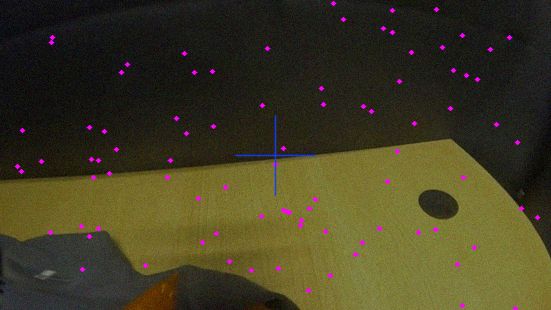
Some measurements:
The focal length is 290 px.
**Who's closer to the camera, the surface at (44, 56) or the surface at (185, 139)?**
surface at (44, 56)

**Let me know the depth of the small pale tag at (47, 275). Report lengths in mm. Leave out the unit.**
184

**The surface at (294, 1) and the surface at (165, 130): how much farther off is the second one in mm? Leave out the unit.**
84

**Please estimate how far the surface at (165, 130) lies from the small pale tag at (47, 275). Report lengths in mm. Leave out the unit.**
225

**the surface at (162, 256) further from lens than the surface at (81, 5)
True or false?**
True

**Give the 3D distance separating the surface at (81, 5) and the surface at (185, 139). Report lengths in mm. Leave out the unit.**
204

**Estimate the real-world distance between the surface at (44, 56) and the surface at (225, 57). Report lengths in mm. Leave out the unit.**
180

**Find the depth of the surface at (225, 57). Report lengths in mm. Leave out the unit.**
246

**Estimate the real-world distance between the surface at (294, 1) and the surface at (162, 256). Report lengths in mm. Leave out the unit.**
295

